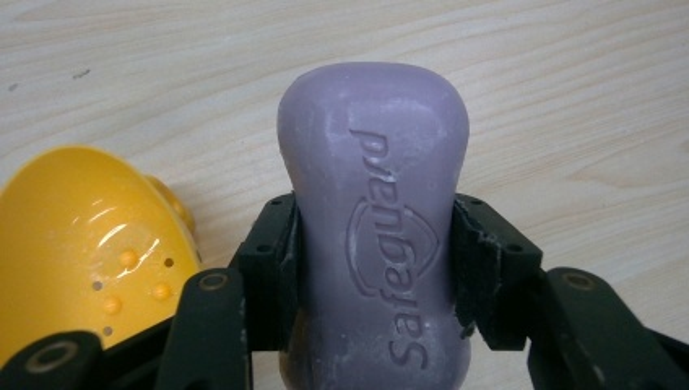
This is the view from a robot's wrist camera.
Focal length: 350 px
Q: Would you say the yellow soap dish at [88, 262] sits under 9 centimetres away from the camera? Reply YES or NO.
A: NO
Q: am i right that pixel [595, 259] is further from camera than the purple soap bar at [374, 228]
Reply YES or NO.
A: YES
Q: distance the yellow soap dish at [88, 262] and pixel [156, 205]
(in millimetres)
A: 43 millimetres
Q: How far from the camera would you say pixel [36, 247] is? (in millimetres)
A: 139 millimetres
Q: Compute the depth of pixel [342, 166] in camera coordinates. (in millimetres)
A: 80 millimetres
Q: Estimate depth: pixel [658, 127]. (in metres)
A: 0.231 metres
